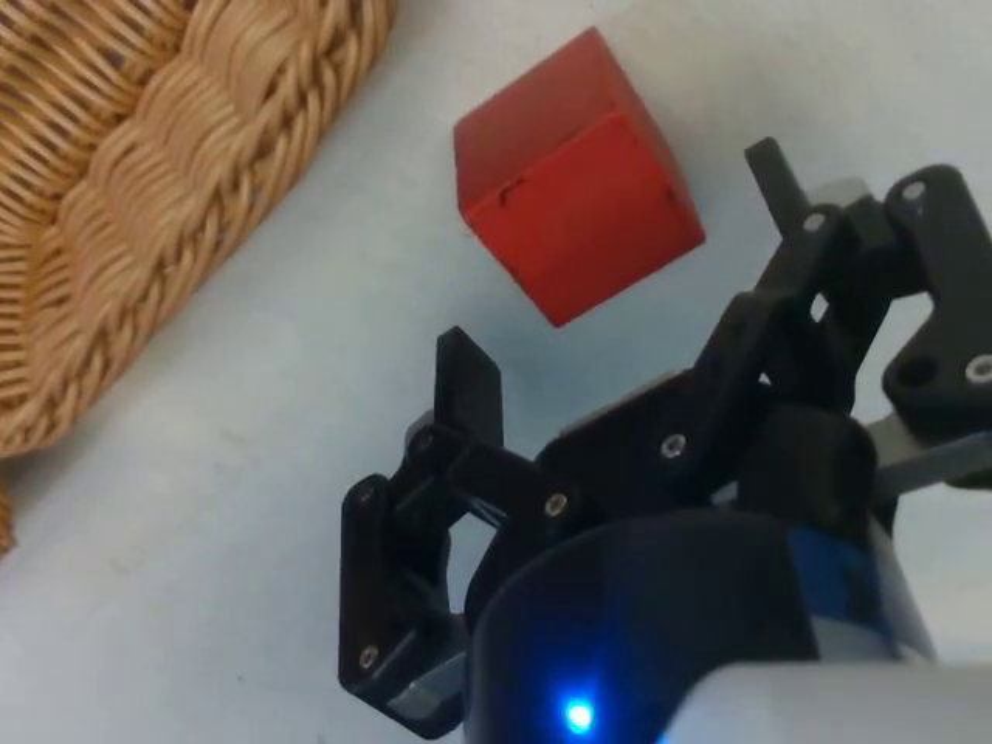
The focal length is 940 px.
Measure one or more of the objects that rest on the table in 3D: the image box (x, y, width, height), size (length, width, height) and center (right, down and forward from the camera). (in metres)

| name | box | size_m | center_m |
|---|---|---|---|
| red cube | [454, 29, 251, 297] | [0.050, 0.048, 0.051] | [0.022, -0.056, 0.265] |

